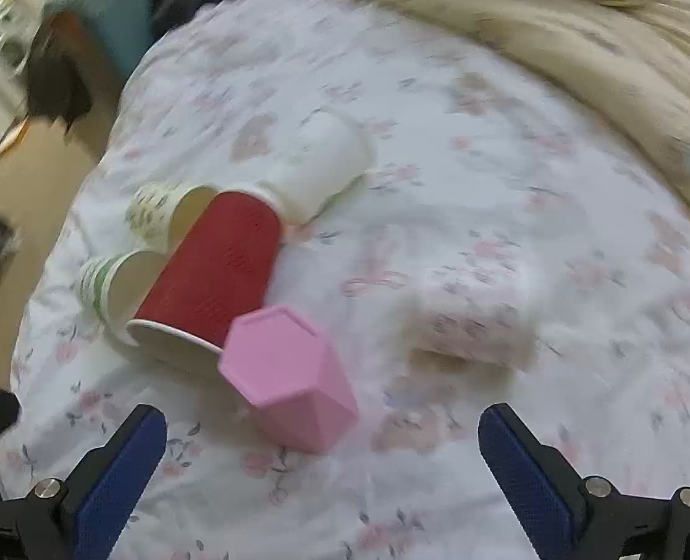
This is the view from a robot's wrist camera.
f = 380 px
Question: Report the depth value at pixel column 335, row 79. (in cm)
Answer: Approx. 42.0 centimeters

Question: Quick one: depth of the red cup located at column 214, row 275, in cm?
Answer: Approx. 22.0 centimeters

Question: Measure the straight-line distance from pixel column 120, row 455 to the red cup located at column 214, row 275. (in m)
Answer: Approx. 0.154 meters

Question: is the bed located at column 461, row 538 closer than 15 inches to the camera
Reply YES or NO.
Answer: YES

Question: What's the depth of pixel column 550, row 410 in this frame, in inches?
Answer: Approx. 8.4 inches

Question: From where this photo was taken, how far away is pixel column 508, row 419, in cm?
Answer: Approx. 9.6 centimeters

